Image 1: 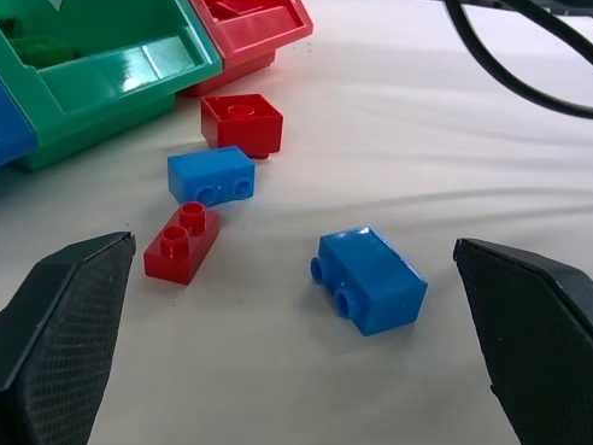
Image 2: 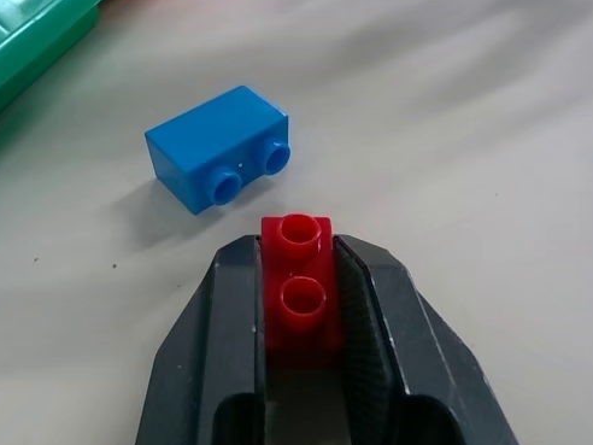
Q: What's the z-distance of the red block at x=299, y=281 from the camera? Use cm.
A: Somewhere near 8.5 cm.
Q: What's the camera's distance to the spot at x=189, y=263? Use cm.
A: Roughly 11.1 cm.
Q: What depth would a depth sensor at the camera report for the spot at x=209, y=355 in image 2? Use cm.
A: Looks like 6.2 cm.
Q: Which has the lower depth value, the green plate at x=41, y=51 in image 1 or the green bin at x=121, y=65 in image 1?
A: The green bin.
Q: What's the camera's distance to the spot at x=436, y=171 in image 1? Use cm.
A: That's 24.2 cm.
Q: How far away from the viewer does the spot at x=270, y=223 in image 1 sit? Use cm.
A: The spot at x=270, y=223 in image 1 sits about 19.3 cm away.
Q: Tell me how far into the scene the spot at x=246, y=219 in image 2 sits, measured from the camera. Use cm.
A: Looks like 11.9 cm.
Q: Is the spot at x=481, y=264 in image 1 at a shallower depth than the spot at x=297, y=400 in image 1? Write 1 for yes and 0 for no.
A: 1
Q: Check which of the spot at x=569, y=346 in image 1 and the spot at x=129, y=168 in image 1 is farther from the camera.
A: I'd go with the spot at x=129, y=168 in image 1.
